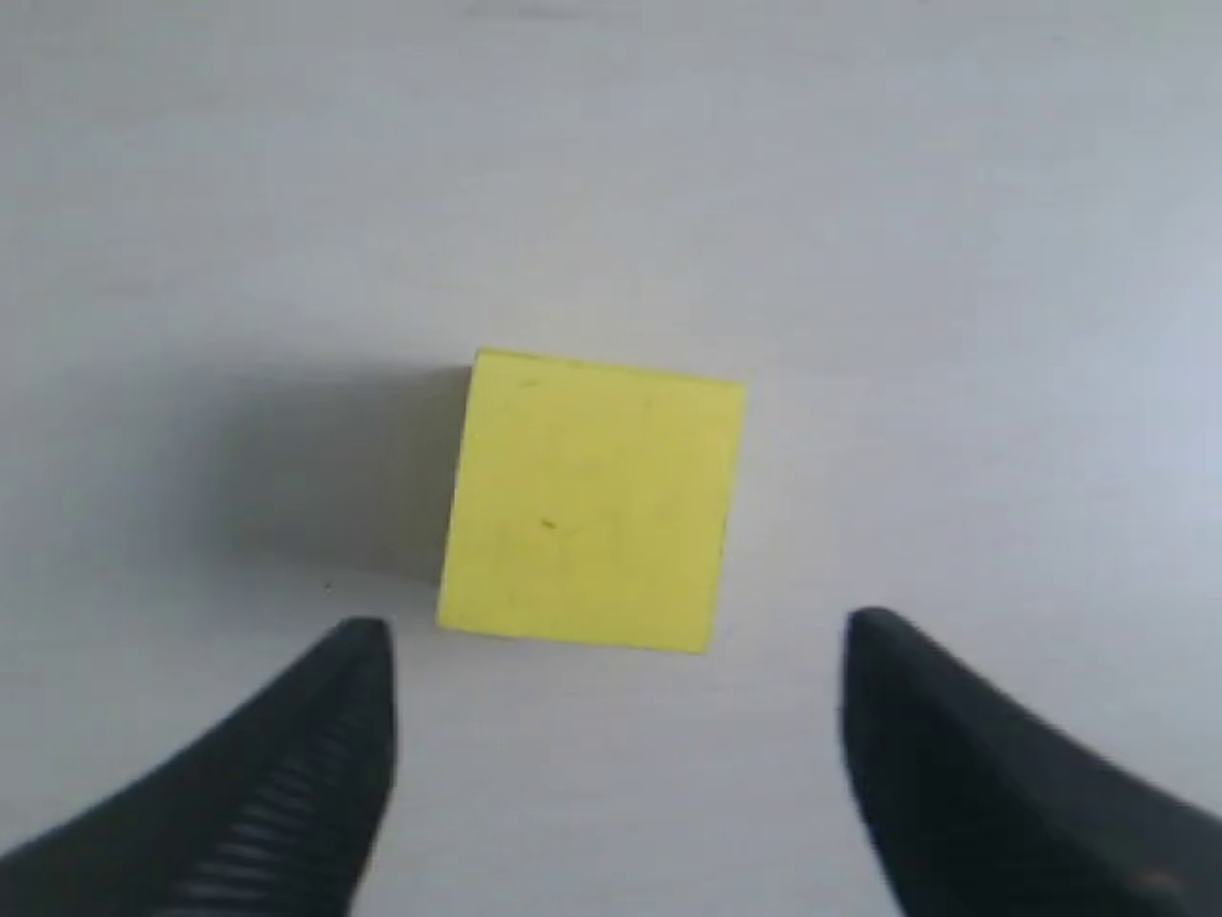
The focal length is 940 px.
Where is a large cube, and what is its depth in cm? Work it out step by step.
Position in the image: (596, 469)
Edge pixels: (574, 641), (610, 368)
Size in the image = sqrt((610 - 574)^2 + (641 - 368)^2) = 275 px
Physical size: about 6.0 cm
Depth = focal length * physical size / size in the image = 940 * 6.0 / 275 = 20.5 cm
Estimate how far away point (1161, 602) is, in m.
0.289
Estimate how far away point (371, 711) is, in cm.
10.8
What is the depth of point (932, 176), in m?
0.281
